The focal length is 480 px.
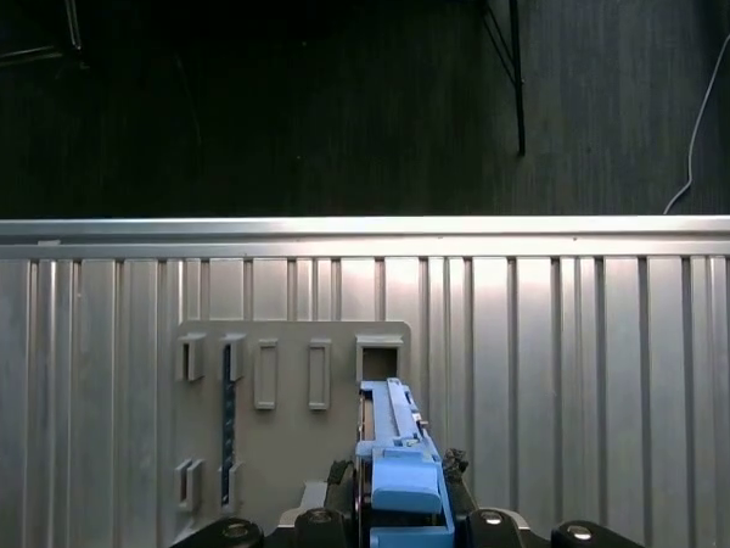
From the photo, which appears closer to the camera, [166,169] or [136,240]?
[136,240]

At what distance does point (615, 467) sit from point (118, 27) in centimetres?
144.2

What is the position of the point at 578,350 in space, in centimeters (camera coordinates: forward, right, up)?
(42.7, 19.1, -6.8)

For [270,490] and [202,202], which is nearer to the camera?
[270,490]

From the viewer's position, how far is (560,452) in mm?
423

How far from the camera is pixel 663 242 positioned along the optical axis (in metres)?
0.429

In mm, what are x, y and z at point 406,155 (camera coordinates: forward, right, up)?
(1183, 103, 291)

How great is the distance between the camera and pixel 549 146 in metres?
1.175

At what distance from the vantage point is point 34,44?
49.33 inches

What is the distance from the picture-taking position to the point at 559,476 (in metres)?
0.423

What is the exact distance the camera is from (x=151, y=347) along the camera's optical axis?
42.8cm

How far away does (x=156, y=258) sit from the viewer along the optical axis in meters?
0.431

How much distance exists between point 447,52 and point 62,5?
1011 millimetres

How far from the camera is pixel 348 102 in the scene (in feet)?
3.934

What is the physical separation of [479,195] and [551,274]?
0.773m

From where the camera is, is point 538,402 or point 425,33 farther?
point 425,33

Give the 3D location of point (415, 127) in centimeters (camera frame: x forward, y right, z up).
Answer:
(118.7, 12.4, 36.1)

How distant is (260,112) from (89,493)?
0.987m

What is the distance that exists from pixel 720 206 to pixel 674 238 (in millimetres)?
946

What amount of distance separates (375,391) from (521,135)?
1068mm

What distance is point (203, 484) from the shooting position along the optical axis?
415 mm
